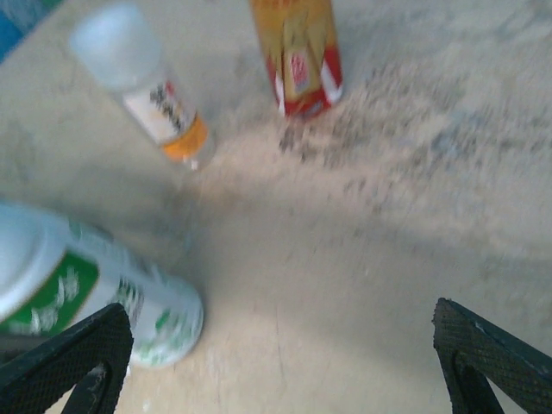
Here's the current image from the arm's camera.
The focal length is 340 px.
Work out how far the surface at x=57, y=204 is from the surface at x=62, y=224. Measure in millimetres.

268 mm.

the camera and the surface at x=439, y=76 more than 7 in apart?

Yes.

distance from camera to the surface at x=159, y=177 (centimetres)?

36.5 cm.

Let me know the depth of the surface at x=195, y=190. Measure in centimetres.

34.4 cm.

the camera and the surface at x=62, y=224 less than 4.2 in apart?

No.

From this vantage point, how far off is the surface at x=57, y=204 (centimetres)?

38.2 cm.

